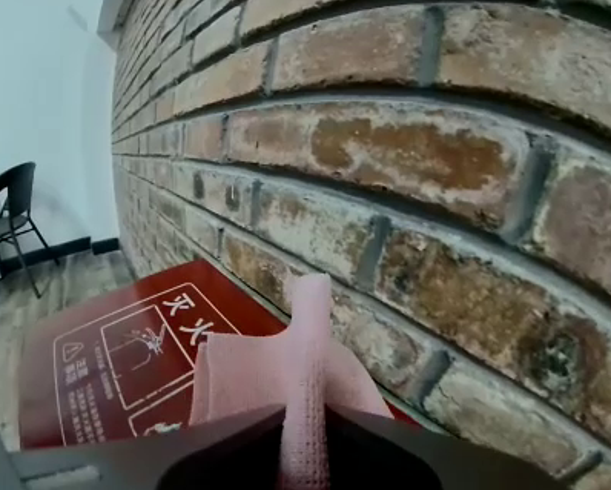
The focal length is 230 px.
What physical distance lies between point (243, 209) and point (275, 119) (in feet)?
0.28

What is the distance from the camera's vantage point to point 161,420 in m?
0.09

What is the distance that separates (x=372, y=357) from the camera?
0.460 ft

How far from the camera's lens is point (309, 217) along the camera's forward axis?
16.3 cm

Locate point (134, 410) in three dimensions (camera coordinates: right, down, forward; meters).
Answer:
(-0.092, 0.083, 0.086)

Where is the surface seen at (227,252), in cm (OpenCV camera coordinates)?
(-8.7, 0.7, 25.6)

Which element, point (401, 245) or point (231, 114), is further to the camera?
point (231, 114)

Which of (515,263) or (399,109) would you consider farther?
(399,109)

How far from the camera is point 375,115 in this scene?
120 millimetres

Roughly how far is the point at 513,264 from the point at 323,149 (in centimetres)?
12.3

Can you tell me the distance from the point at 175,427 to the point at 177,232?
352 millimetres

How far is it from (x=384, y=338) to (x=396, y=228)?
0.224 ft

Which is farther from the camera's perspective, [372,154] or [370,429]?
[372,154]

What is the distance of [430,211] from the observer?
107mm

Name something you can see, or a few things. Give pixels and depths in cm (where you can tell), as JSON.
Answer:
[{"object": "box", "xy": [117, 354], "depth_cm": 11.7}, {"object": "black chair", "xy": [2, 225]}, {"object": "cloth", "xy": [303, 367], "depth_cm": 8.9}]

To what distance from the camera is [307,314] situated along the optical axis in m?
0.11

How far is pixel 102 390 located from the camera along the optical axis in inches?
3.59

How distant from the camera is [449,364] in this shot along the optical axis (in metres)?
0.10
